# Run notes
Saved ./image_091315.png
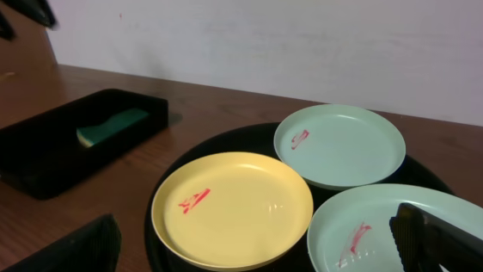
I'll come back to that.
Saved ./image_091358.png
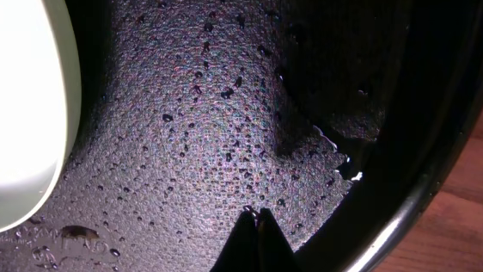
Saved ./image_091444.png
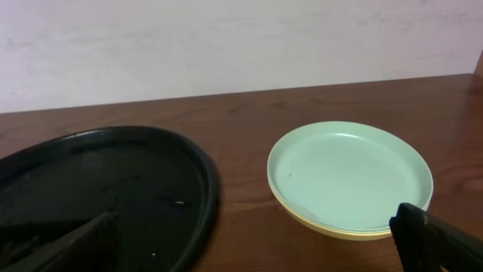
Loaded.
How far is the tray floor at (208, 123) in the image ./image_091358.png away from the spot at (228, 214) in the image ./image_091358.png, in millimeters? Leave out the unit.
41
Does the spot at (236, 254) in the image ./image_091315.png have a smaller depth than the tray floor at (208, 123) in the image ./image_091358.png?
no
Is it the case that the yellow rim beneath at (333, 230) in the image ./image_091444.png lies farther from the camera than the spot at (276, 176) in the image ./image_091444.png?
no
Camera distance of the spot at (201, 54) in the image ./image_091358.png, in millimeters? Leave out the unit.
98
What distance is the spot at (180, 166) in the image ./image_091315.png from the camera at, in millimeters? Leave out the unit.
397
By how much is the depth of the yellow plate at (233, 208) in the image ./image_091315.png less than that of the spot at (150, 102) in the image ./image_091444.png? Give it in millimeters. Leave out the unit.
267
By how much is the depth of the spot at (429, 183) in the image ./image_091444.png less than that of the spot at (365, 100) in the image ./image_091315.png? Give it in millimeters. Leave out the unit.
267
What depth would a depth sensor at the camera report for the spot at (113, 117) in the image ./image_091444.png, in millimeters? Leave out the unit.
560
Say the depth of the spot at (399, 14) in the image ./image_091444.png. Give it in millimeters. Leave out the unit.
550
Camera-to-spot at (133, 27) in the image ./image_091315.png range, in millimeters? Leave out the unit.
727
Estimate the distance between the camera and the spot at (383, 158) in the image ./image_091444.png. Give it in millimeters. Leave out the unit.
361
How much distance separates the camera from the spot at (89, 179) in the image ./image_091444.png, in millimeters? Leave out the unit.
393
